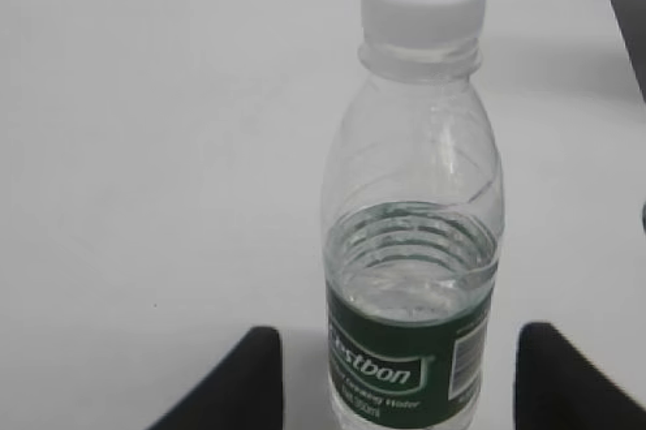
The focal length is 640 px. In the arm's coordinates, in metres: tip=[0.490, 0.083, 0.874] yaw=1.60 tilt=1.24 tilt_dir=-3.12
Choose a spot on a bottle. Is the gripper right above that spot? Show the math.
Bottle: at (410, 283)
Where the gripper would land: below the image
Offset right in the image ≈ 0.005 m
Offset up in the image ≈ 0.057 m
Image right, in the arm's axes = (cos(yaw), sin(yaw)) = (cos(1.60), sin(1.60)) = (-0.029, 1.000)
Image up, in the arm's axes = (-sin(yaw), cos(yaw)) = (-1.000, -0.029)
Move = offset right × image right + offset up × image up = 0.005 × (-0.029, 1.000) + 0.057 × (-1.000, -0.029) = (-0.057, 0.003) m
Goal = tip + move = (0.490, 0.083) + (-0.057, 0.003) = (0.433, 0.086) m
Distance to move = √((-0.057)² + 0.003²) = 0.057 m
Lined up (within 0.02 m)? 0.057 ≥ 0.02, so no
